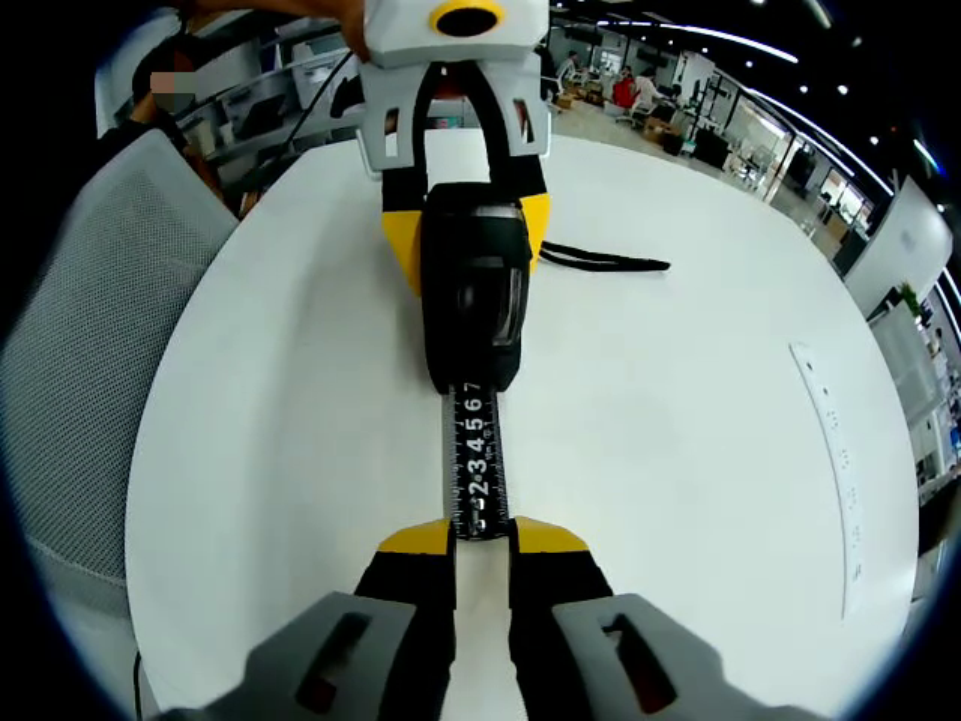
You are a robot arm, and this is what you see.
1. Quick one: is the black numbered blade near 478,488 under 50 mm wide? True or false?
true
